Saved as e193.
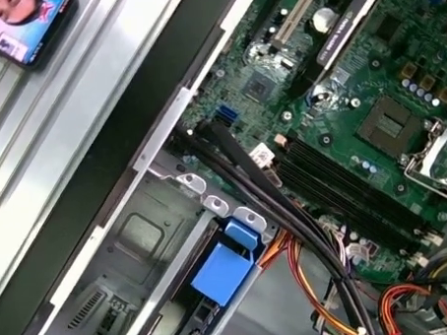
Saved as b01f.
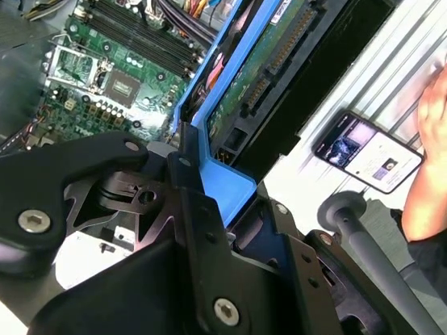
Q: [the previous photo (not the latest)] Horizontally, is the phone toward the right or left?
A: left
